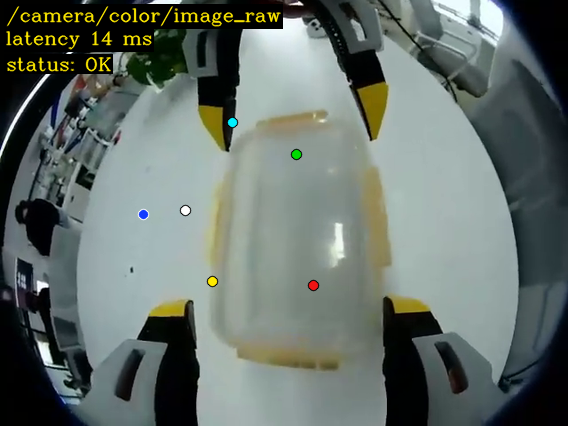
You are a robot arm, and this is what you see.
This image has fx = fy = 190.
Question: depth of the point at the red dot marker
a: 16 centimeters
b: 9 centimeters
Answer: a

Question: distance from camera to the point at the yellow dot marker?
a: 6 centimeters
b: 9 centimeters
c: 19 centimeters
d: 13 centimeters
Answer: c

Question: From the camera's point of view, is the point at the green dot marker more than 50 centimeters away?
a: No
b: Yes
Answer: a

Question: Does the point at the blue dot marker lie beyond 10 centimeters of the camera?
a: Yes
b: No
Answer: a

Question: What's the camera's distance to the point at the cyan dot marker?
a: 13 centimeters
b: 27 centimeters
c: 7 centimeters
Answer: a

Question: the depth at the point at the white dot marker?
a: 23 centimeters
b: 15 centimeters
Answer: a

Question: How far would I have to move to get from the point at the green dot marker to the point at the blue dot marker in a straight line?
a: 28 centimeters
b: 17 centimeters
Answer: a

